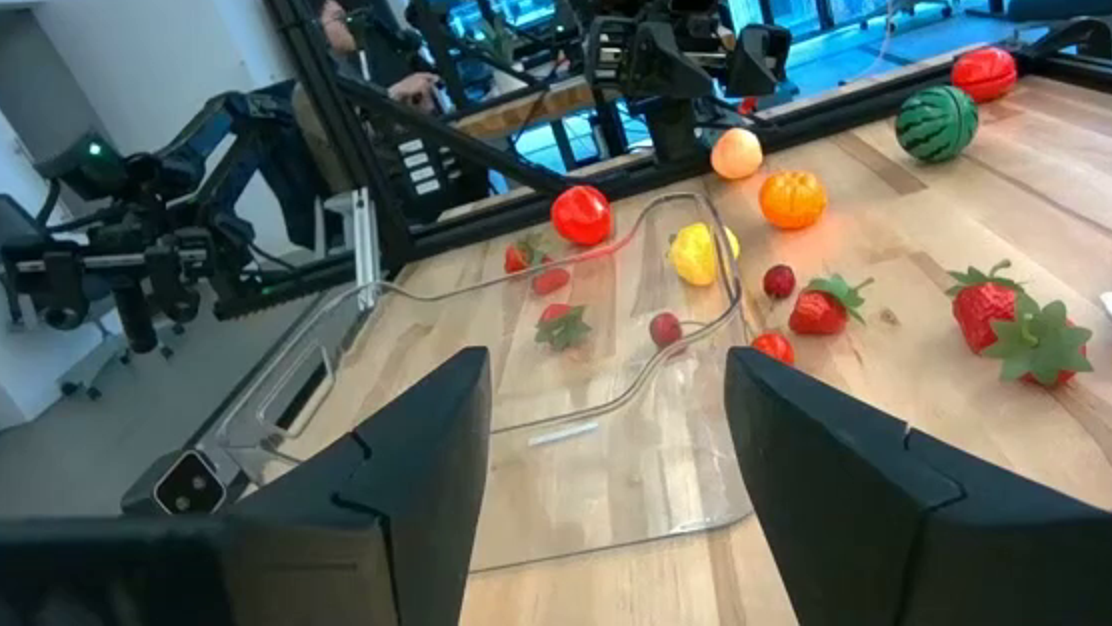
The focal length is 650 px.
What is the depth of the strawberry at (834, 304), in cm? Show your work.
Actual size ≈ 4.2 cm
Edges: (797, 304), (863, 304)
Size in pixels = 863 - 797 = 66 px
Depth = focal length × actual size / size in pixels = 650 × 4.2 / 66 = 41.4 cm
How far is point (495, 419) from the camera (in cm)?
43.3
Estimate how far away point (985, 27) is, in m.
2.867
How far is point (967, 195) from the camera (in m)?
0.487
